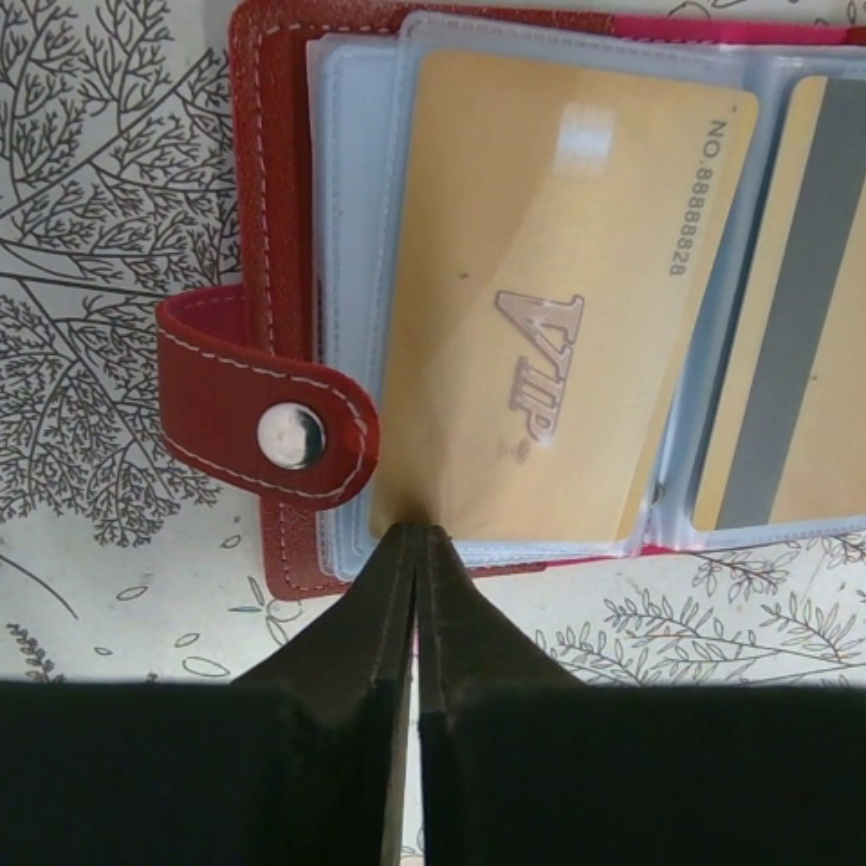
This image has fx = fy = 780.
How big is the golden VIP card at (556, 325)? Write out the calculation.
Actual size ≈ 8.3 cm
Edge pixels: (529, 540), (590, 69)
Size in pixels = √((590 - 529)² + (540 - 69)²) = 475 px
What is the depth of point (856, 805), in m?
0.03
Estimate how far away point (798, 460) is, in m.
0.16
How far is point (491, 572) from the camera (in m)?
0.16
